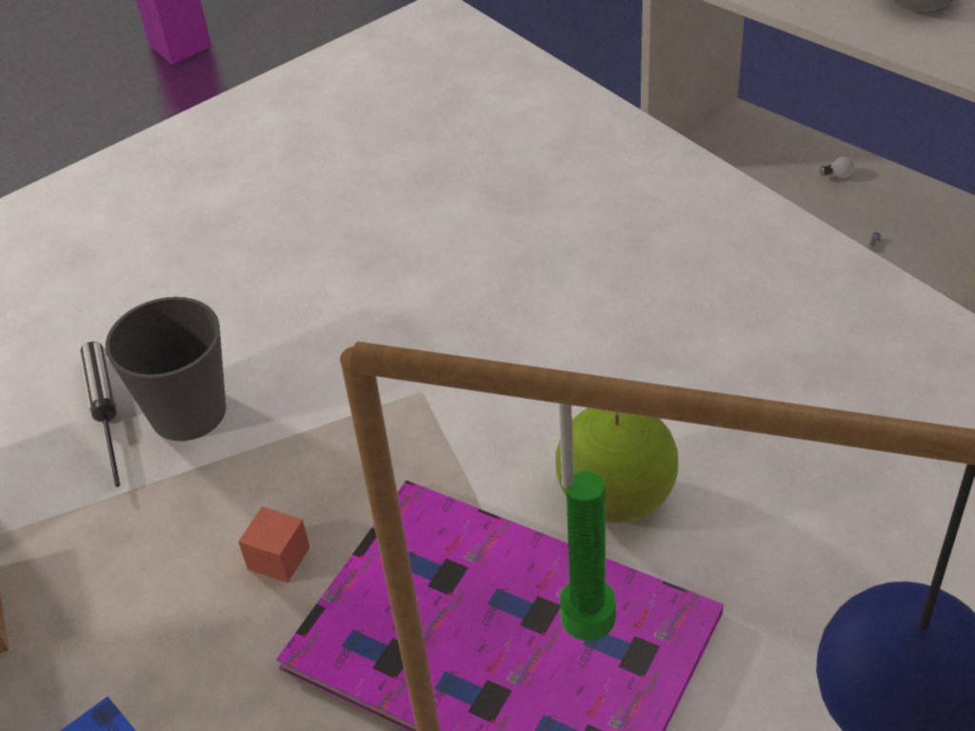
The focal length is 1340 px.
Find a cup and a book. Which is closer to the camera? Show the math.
Cup: pixel (166, 349), depth ~ 102.1 cm
Book: pixel (500, 631), depth ~ 86.1 cm
Comparison: 86.1 < 102.1
Closer: book
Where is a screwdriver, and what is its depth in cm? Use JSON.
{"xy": [99, 392], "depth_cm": 102.2}
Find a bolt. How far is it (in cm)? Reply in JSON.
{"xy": [586, 562], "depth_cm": 42.3}
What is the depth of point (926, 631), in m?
0.409
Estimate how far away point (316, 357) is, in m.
1.062
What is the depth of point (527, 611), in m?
0.870
